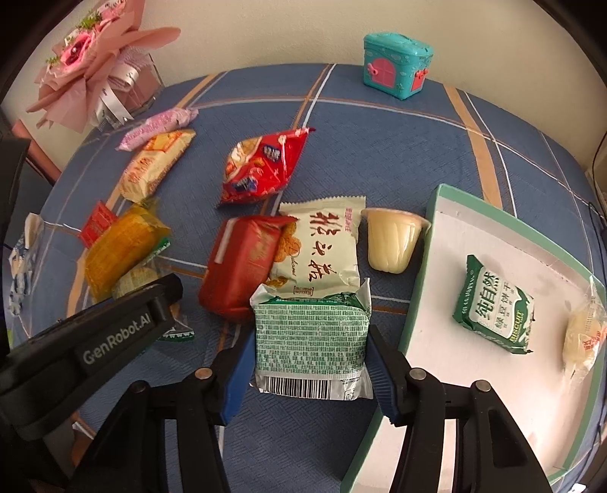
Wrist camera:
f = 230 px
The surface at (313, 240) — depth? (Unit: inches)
5.9 inches
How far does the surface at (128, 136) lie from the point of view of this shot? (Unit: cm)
19.4 centimetres
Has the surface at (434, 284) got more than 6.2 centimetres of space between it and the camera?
yes
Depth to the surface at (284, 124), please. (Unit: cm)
21.5 centimetres
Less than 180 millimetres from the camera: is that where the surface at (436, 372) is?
yes
